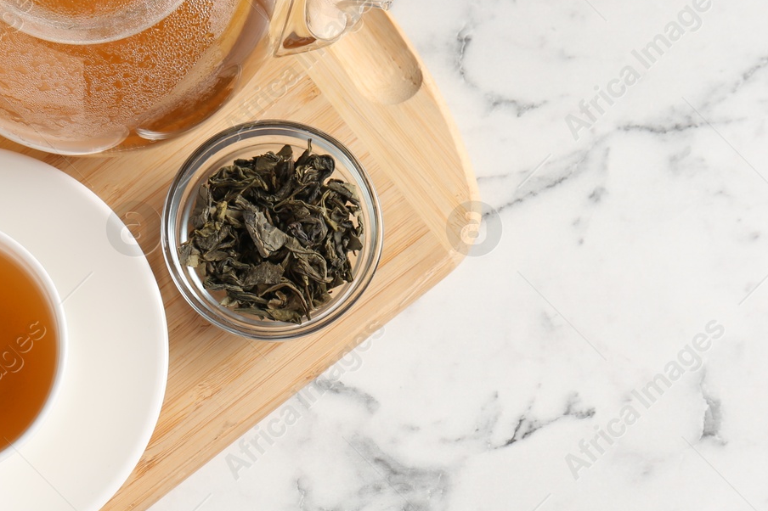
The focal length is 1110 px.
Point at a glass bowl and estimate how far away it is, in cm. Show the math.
Position in the image: (245, 149)
Edges: (210, 138), (330, 322)
Size in the image = sqrt((330 - 210)**2 + (322 - 138)**2) = 220 px
Physical size ~ 8.1 cm
Depth = focal length * physical size / size in the image = 1110 * 8.1 / 220 = 40.9 cm
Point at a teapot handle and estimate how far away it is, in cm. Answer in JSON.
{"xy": [332, 2], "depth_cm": 36.0}
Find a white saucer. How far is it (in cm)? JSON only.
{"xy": [53, 451], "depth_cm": 39.2}
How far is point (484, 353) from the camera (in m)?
0.480
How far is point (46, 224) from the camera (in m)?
0.389
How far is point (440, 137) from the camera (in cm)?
42.6
